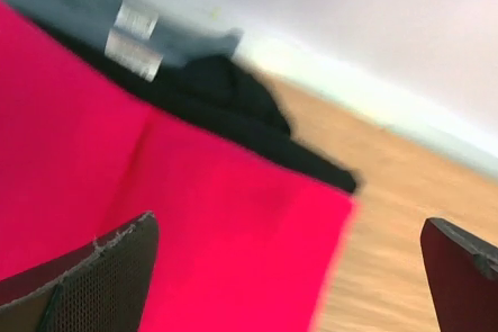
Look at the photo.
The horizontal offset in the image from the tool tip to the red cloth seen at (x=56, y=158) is 0.12 meters left.
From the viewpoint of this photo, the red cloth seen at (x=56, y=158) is 0.22 meters away.
